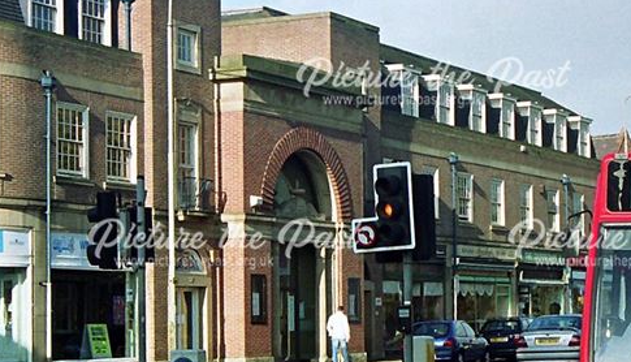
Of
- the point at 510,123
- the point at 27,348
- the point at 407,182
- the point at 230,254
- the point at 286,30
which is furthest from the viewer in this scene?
the point at 510,123

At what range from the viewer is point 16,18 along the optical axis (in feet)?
111

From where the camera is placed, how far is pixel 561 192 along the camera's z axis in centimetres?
6072

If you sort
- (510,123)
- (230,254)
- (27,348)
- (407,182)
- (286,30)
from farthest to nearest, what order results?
(510,123)
(286,30)
(230,254)
(27,348)
(407,182)

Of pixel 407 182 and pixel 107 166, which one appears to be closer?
pixel 407 182

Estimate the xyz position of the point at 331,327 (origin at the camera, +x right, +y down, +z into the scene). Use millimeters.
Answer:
(418, 3946, 36244)

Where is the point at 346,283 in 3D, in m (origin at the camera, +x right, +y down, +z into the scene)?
(0.99, 3.26, 42.88)

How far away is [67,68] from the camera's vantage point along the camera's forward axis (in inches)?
1340

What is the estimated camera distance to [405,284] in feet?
68.0

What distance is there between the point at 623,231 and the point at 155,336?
27514 mm

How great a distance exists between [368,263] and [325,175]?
4041 mm

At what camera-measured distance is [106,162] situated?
35.1 meters

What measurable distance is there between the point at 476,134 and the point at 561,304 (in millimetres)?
10816

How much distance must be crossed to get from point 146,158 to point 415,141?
15.6 metres

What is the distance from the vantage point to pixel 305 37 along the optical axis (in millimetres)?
44601

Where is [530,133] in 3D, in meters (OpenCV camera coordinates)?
(9.57, -2.14, 59.67)

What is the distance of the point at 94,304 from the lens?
34.7 meters

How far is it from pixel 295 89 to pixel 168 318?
28.3 feet

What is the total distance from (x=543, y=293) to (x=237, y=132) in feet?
79.9

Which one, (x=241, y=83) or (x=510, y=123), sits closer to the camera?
(x=241, y=83)

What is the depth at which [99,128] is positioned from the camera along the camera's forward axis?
34.8 meters

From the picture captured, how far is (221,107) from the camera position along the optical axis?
38527mm

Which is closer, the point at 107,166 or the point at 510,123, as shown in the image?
the point at 107,166
